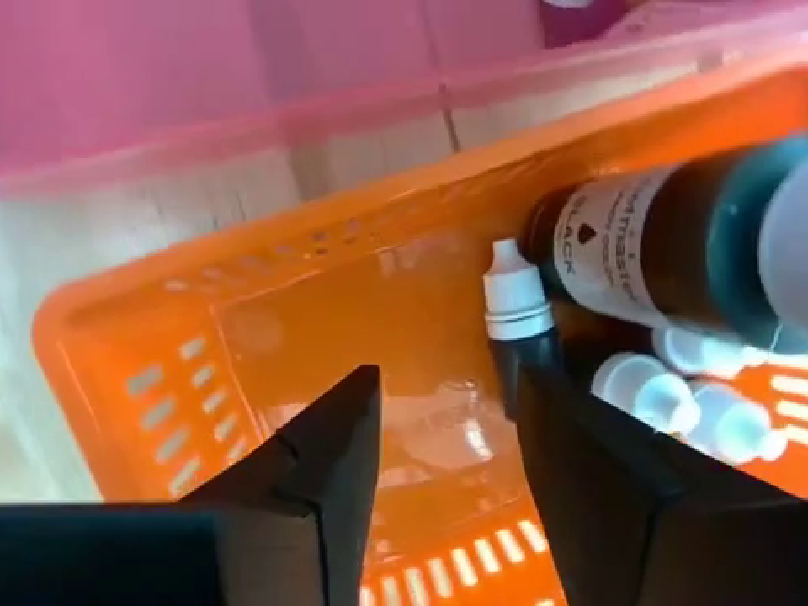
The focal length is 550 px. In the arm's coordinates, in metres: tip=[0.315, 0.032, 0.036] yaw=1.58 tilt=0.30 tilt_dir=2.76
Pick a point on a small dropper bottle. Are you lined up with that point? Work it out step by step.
Small dropper bottle: at (517, 329)
Where the gripper would land: (427, 353)
Gap right in the picture: about 0.021 m
Gap up in the picture: about 0.009 m
Picture right, in the arm's axes = (cos(yaw), sin(yaw)) = (cos(1.58), sin(1.58)) = (-0.009, 1.000)
Picture up, in the arm's axes = (-sin(yaw), cos(yaw)) = (-1.000, -0.009)
Move = gap right * picture right + gap up * picture up = 0.021 * (-0.009, 1.000) + 0.009 * (-1.000, -0.009) = (-0.009, 0.021) m
New position = tip + move = (0.315, 0.032) + (-0.009, 0.021) = (0.306, 0.053) m
Length of the move = sqrt((-0.009)^2 + 0.021^2) = 0.023 m
Lined up (within 0.02 m)? 0.023 >= 0.02, so no
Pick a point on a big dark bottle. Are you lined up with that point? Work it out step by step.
Big dark bottle: at (664, 253)
Where the gripper would land: (427, 353)
Gap right in the picture: about 0.030 m
Gap up in the picture: about 0.028 m
Picture right, in the arm's axes = (cos(yaw), sin(yaw)) = (cos(1.58), sin(1.58)) = (-0.009, 1.000)
Picture up, in the arm's axes = (-sin(yaw), cos(yaw)) = (-1.000, -0.009)
Move = gap right * picture right + gap up * picture up = 0.030 * (-0.009, 1.000) + 0.028 * (-1.000, -0.009) = (-0.028, 0.030) m
New position = tip + move = (0.315, 0.032) + (-0.028, 0.030) = (0.287, 0.062) m
Length of the move = sqrt((-0.028)^2 + 0.030^2) = 0.041 m
Lined up (within 0.02 m)? 0.041 >= 0.02, so no
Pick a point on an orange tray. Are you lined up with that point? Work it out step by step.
Orange tray: at (125, 364)
Where the gripper would land: (427, 353)
Gap right in the picture: about -0.064 m
Gap up in the picture: about 0.007 m
Picture right, in the arm's axes = (cos(yaw), sin(yaw)) = (cos(1.58), sin(1.58)) = (-0.009, 1.000)
Picture up, in the arm's axes = (-sin(yaw), cos(yaw)) = (-1.000, -0.009)
Move = gap right * picture right + gap up * picture up = -0.064 * (-0.009, 1.000) + 0.007 * (-1.000, -0.009) = (-0.006, -0.064) m
New position = tip + move = (0.315, 0.032) + (-0.006, -0.064) = (0.309, -0.032) m
Length of the move = sqrt((-0.006)^2 + (-0.064)^2) = 0.064 m
Lined up (within 0.02 m)? 0.064 >= 0.02, so no
